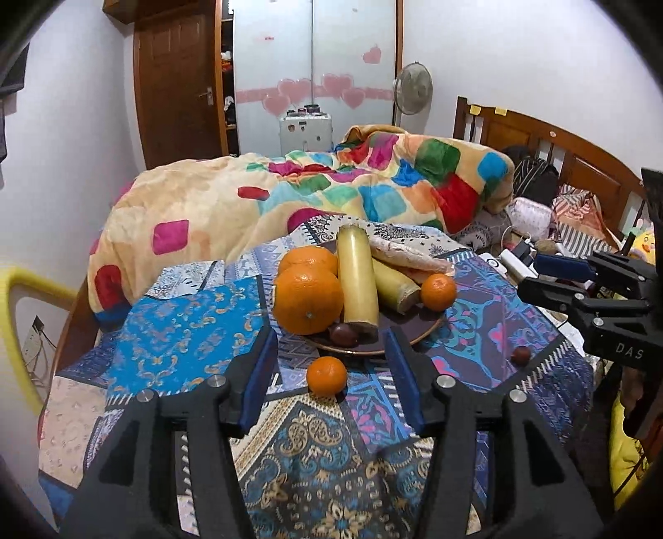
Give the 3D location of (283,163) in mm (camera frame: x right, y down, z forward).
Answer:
(-190, -405, 929)

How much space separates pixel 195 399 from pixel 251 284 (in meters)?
0.251

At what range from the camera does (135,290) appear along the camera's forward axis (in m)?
0.450

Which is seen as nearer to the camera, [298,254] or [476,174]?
[298,254]

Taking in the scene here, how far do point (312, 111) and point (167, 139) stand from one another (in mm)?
1529

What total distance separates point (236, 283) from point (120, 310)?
0.412 metres

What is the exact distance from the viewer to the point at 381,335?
233 millimetres

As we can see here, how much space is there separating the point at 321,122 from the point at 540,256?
1.667 metres

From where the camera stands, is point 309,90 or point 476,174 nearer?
point 476,174

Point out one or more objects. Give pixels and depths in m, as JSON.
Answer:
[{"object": "plate", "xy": [414, 328], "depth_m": 0.230}, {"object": "small orange", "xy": [326, 376], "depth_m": 0.182}, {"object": "wooden door", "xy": [178, 79], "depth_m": 1.570}, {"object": "long yellow stalk", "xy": [357, 276], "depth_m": 0.236}, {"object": "bright patchwork blanket", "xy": [332, 187], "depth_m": 0.648}]

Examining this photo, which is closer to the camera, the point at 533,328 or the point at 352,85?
the point at 533,328

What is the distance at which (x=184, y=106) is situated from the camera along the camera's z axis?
176.7 centimetres

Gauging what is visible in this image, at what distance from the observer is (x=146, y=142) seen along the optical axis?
5.925 feet

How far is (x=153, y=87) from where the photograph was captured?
1500 millimetres

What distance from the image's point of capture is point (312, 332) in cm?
21.1

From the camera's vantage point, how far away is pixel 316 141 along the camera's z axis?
5.144 feet

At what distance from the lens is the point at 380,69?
166.7 centimetres

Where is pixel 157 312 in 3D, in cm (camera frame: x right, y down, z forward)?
(-22.1, 5.7, 26.3)
